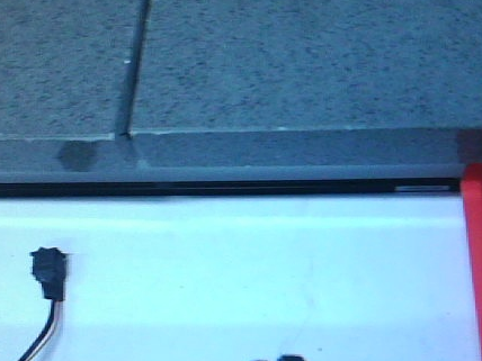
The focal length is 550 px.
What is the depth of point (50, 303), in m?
0.403
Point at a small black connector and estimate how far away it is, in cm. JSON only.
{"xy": [47, 261], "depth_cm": 40.4}
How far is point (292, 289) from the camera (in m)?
0.389
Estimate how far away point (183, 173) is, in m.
0.411
